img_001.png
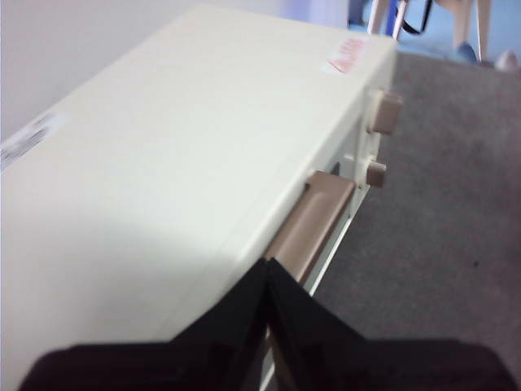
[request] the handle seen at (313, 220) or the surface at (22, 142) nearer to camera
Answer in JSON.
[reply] {"result": "handle seen at (313, 220)"}
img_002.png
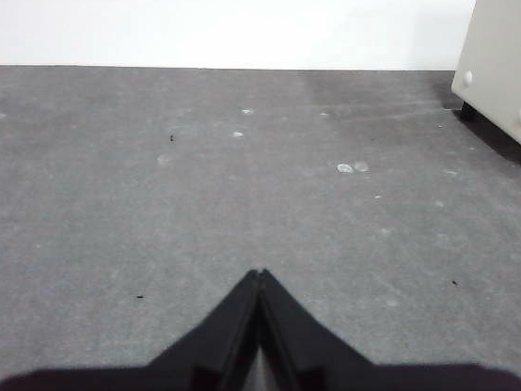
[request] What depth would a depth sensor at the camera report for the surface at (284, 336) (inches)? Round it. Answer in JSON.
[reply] {"result_in": 3}
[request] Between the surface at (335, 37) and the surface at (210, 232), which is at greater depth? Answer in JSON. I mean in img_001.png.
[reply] {"result": "surface at (335, 37)"}
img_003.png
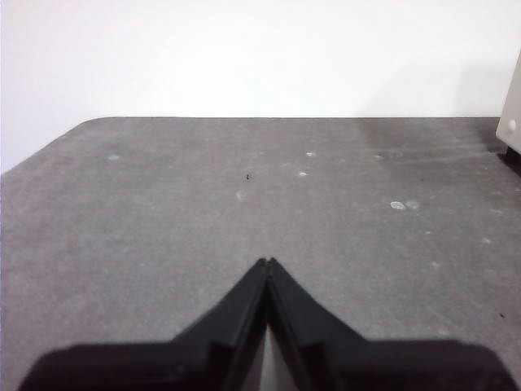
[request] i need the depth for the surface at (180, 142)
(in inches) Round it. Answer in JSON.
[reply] {"result_in": 24}
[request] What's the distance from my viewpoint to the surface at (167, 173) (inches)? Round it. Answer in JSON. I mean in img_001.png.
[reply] {"result_in": 9}
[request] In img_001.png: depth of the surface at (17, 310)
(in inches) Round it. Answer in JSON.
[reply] {"result_in": 7}
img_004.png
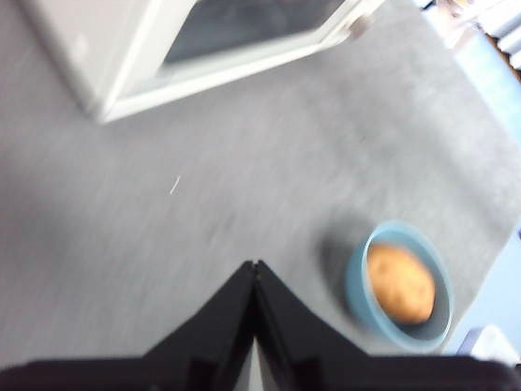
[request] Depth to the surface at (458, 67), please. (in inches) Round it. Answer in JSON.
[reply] {"result_in": 31}
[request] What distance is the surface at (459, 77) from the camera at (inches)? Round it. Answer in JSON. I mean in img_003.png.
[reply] {"result_in": 27}
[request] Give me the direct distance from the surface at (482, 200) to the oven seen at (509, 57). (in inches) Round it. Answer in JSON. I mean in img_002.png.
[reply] {"result_in": 7}
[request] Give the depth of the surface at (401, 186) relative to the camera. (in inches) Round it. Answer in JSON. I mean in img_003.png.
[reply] {"result_in": 19}
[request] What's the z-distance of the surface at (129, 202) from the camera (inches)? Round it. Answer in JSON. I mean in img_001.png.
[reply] {"result_in": 8}
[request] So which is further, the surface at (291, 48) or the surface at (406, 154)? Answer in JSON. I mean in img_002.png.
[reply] {"result": "surface at (291, 48)"}
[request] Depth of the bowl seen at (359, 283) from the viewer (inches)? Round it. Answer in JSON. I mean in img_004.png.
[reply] {"result_in": 16}
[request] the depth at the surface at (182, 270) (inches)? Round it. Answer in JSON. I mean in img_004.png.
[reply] {"result_in": 14}
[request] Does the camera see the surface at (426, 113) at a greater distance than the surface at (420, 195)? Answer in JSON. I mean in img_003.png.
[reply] {"result": true}
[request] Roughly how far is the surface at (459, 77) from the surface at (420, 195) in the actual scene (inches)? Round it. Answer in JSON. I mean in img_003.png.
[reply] {"result_in": 14}
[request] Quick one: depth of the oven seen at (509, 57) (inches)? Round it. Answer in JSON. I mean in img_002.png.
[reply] {"result_in": 18}
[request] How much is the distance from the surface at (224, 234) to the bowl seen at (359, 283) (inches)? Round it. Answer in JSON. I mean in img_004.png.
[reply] {"result_in": 5}
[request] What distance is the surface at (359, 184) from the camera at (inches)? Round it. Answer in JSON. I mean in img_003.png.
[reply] {"result_in": 19}
